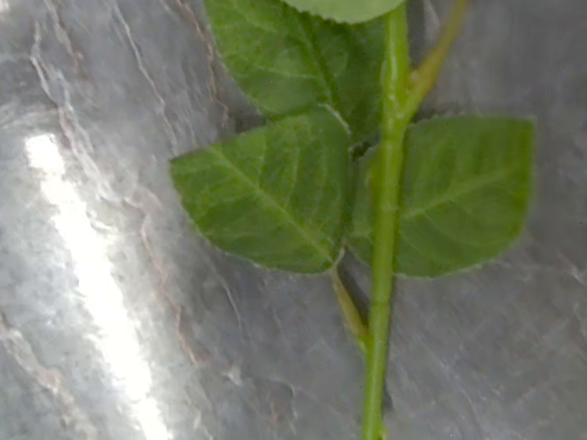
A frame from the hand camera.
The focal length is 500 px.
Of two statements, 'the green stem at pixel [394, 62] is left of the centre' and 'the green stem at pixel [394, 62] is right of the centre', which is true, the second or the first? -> the second
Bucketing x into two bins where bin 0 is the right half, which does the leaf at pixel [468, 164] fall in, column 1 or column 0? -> column 0
